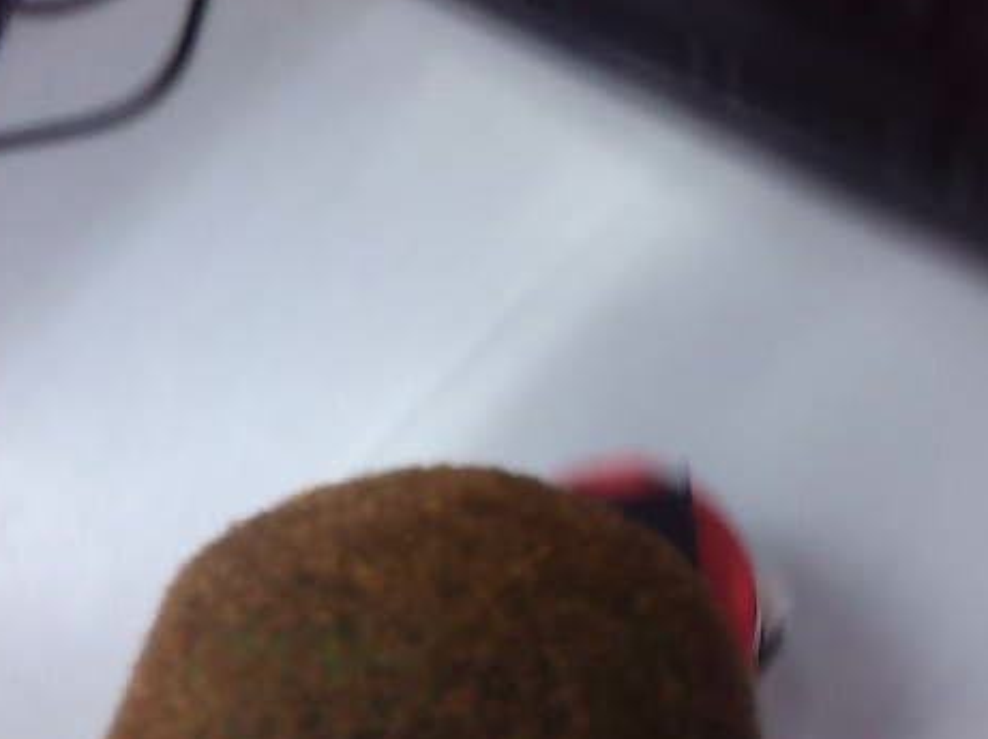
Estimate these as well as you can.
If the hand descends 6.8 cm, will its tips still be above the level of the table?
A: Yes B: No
A
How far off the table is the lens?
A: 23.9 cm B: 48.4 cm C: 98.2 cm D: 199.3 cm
A
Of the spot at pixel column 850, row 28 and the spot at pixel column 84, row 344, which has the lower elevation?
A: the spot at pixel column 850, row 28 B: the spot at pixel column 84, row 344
B
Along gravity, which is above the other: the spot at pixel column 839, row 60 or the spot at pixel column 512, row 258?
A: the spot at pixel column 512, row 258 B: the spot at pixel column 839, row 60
B
